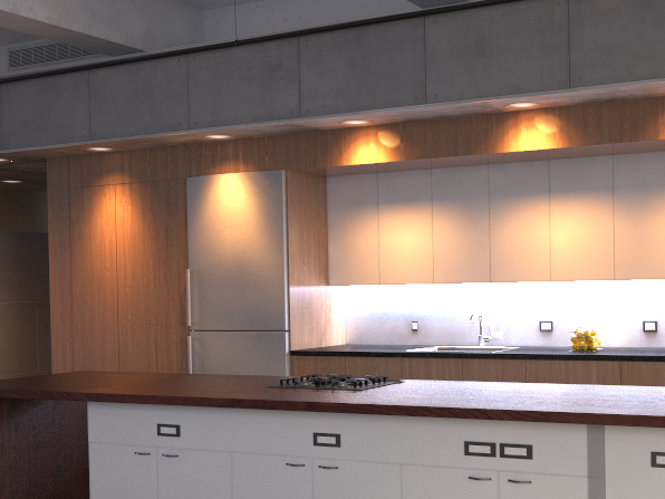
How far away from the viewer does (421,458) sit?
4.71 m

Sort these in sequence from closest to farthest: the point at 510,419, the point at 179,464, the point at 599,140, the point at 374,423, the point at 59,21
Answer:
the point at 510,419 < the point at 374,423 < the point at 179,464 < the point at 599,140 < the point at 59,21

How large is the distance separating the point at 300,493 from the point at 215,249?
3304mm

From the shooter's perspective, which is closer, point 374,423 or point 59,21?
point 374,423

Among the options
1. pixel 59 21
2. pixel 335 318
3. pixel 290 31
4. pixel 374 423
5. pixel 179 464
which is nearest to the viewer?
pixel 374 423

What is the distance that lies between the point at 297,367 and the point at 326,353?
0.30 m

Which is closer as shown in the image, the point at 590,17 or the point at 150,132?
the point at 590,17

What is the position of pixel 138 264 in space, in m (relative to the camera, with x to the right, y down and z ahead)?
(-1.61, 0.13, 8.57)

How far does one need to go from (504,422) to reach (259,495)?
148 cm

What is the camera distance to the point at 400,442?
478 cm

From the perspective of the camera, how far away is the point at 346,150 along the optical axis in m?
7.49

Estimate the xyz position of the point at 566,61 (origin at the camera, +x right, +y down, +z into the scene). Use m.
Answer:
(1.44, -1.16, 6.05)

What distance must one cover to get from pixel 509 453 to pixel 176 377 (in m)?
2.75

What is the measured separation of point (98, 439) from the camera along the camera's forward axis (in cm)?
585

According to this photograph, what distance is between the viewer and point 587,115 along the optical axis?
647 centimetres

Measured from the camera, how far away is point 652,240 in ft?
22.1

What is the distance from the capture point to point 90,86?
8211 millimetres

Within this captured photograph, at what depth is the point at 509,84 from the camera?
625 centimetres

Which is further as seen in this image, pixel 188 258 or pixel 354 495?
pixel 188 258

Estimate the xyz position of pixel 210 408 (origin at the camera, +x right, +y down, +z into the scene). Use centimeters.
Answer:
(-65, 86, 542)

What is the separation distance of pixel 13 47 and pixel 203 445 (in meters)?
6.16

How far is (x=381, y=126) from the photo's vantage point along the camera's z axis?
733cm

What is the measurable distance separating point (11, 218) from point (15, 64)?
4.98 ft
